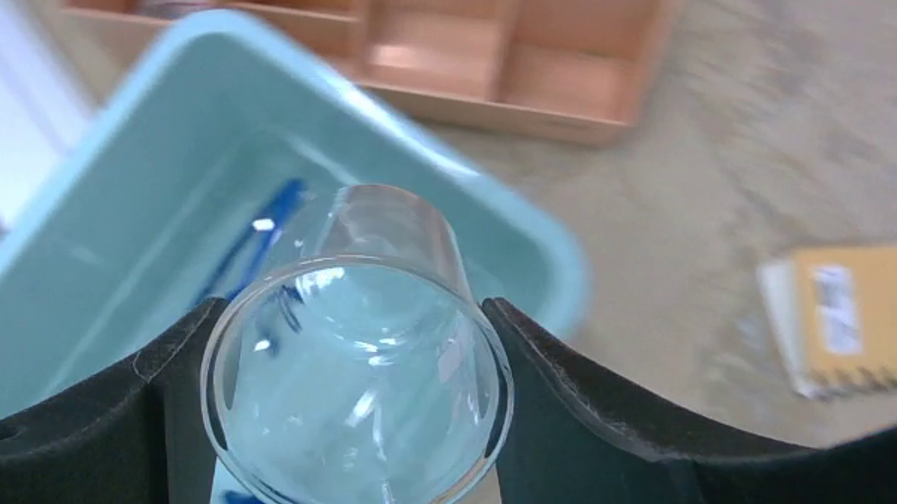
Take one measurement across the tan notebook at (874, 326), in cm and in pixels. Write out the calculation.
Real span: about 8.1 cm
Opposite edges: (867, 246), (880, 387)
Span in pixels = sqrt((880 - 867)^2 + (387 - 246)^2) = 142 px
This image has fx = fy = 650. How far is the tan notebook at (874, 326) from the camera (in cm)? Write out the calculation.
Depth = focal length * real span / span in pixels = 650 * 8.1 / 142 = 37.1 cm
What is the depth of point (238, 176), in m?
0.40
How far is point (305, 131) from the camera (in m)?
0.35
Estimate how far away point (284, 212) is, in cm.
40.0
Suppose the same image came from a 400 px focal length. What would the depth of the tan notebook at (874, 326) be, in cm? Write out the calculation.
Depth = focal length * real span / span in pixels = 400 * 8.1 / 142 = 22.8 cm
